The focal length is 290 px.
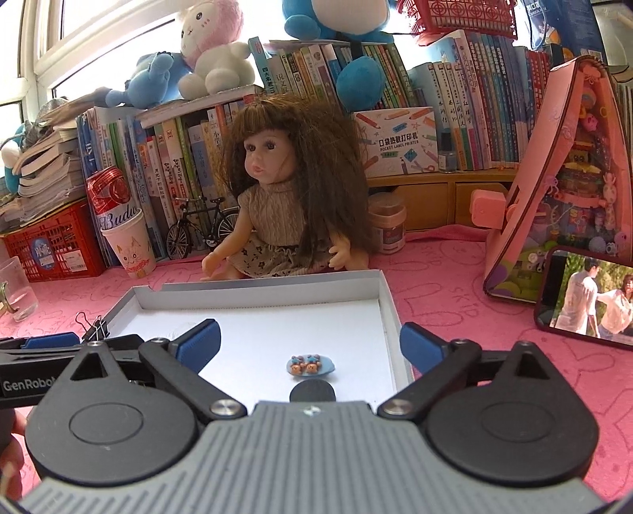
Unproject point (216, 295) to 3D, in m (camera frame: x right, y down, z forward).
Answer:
(-0.108, 0.048, 0.313)

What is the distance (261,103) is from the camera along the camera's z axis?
0.955ft

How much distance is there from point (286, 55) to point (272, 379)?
1.478ft

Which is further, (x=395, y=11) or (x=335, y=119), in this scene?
(x=395, y=11)

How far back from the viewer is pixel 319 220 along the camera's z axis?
337 millimetres

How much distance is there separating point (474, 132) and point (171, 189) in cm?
50.5

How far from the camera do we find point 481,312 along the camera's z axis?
255mm

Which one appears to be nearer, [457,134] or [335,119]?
[335,119]

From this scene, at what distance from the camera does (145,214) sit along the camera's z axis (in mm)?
461

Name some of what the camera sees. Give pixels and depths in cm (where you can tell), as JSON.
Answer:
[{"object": "tray floor", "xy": [277, 340], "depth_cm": 26.5}, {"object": "phone", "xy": [586, 296]}, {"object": "pink toy house", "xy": [562, 185], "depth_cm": 19.5}, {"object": "black disc", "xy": [313, 392], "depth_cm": 19.9}]

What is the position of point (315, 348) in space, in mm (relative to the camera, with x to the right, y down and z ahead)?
(2, 84, 249)

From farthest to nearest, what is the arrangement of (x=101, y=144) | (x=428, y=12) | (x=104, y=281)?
(x=104, y=281), (x=101, y=144), (x=428, y=12)

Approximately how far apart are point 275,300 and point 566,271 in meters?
0.295

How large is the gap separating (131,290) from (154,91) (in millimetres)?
350

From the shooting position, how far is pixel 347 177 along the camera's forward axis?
12.30 inches

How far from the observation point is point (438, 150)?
1.283 feet

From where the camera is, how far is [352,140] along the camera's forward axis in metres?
0.327

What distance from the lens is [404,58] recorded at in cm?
41.8
